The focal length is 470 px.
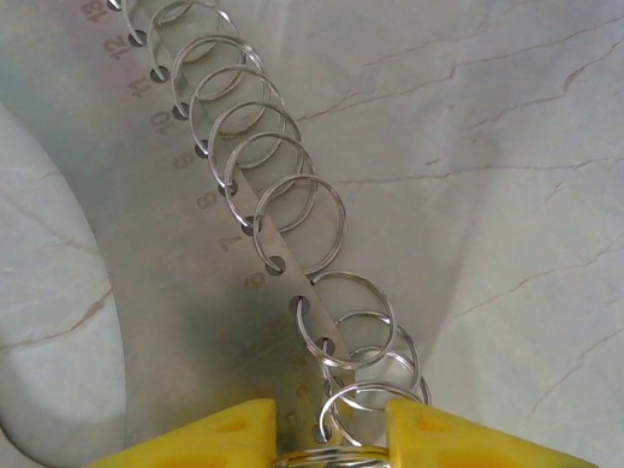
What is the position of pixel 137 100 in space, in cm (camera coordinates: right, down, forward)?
(-4.0, -3.1, 11.1)

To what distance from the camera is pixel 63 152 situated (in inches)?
4.14

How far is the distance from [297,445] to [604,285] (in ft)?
0.292

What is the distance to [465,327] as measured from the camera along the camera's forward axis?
0.112m

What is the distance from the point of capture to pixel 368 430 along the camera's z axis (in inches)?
4.01

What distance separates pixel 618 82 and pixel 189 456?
15.1cm

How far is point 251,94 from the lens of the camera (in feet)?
0.382

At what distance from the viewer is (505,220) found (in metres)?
0.120

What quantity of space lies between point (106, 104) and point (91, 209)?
0.99 inches

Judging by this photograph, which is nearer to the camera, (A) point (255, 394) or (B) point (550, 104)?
(A) point (255, 394)

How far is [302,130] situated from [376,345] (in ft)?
0.179

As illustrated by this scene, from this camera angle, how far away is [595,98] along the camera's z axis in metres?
0.135

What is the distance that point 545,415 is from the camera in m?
0.110

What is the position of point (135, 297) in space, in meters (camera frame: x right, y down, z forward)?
(-0.037, 0.014, 0.100)

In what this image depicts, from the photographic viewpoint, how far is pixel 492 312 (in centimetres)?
11.4

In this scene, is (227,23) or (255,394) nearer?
(255,394)

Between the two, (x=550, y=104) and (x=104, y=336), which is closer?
(x=104, y=336)

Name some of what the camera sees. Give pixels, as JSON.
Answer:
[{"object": "keyring", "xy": [257, 242]}]
